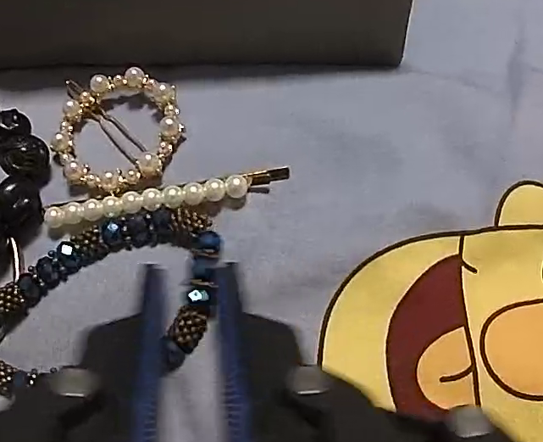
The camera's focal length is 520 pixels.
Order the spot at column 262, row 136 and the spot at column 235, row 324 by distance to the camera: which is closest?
The spot at column 235, row 324

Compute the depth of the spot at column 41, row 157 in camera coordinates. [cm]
14.0 cm

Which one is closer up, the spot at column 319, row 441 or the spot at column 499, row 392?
The spot at column 319, row 441

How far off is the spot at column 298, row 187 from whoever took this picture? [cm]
13.7 cm

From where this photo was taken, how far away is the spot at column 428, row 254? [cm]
12.7 cm

